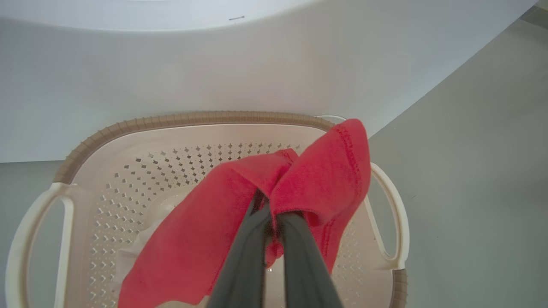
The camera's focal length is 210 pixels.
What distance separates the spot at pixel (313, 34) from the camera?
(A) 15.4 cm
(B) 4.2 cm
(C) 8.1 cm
A
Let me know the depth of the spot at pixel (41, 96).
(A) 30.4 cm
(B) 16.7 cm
B
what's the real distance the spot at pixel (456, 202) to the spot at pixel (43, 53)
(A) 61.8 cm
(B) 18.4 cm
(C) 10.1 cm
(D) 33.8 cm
A
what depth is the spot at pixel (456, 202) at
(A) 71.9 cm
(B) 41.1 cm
B
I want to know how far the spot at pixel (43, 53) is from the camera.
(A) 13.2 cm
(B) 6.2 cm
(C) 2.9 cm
A
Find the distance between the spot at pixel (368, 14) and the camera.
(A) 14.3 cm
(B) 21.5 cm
A
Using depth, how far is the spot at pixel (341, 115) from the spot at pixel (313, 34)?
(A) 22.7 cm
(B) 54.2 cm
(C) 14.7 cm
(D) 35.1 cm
C
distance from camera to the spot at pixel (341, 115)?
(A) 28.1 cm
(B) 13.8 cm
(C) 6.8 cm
A
